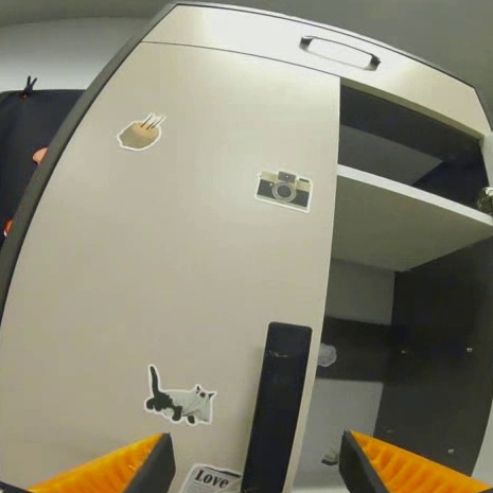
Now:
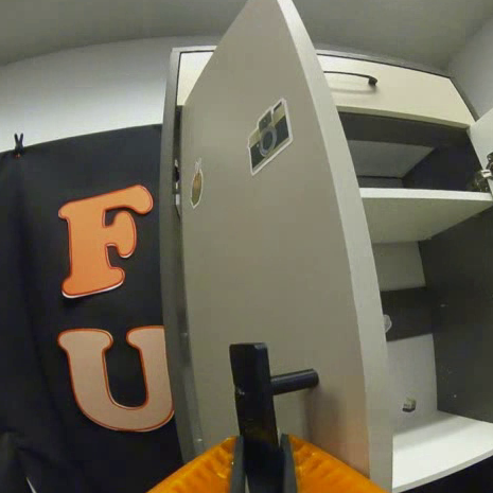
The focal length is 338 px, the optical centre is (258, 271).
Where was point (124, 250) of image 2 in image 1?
hidden
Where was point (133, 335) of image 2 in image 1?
hidden
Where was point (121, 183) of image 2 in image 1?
hidden
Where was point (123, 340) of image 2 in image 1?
hidden
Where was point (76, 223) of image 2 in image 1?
hidden
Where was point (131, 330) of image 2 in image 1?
hidden
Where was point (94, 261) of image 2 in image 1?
hidden
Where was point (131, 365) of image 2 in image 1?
hidden
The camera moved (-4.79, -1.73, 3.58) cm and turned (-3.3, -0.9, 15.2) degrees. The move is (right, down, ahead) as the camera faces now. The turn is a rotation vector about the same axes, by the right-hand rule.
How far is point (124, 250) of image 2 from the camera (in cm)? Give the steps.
In image 1: hidden, so can't triangulate
Depth ≈ 59.5 cm
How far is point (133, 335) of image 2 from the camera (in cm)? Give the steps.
In image 1: hidden, so can't triangulate
Depth ≈ 57.2 cm
